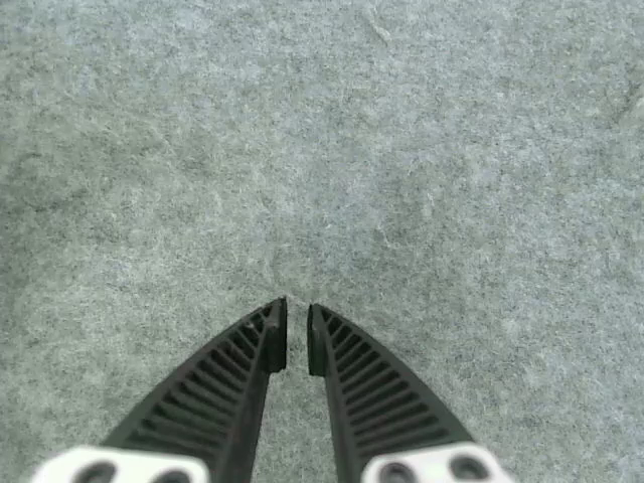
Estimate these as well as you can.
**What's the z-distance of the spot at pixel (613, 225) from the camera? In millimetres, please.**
252 millimetres.

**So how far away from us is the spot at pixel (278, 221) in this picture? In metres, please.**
0.220 metres.

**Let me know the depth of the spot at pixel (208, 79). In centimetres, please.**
23.8 centimetres.

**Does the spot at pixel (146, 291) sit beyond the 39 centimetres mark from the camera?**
No.

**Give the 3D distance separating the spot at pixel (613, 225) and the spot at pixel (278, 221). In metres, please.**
0.184 metres.

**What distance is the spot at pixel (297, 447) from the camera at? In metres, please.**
0.190 metres.

